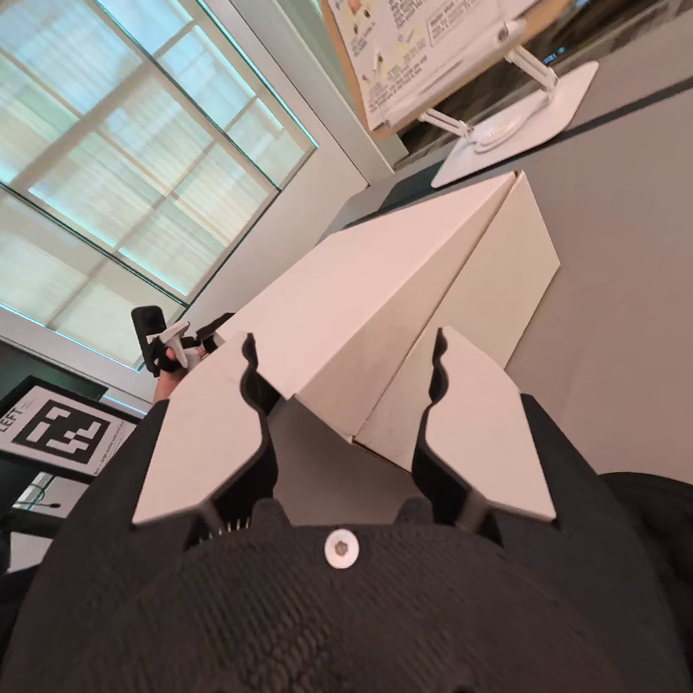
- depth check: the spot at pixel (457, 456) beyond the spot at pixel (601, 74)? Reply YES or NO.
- NO
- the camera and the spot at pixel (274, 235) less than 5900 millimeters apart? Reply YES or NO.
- YES
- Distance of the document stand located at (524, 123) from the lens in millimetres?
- It's 451 millimeters away.
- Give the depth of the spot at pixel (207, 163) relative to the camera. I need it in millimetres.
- The camera is 2725 millimeters from the spot at pixel (207, 163).
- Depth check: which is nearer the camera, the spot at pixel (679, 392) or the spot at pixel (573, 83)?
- Should be the spot at pixel (679, 392).
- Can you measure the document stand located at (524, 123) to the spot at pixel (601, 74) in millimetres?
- Approximately 92 millimeters.
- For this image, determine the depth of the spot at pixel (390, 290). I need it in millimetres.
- Roughly 186 millimeters from the viewpoint.
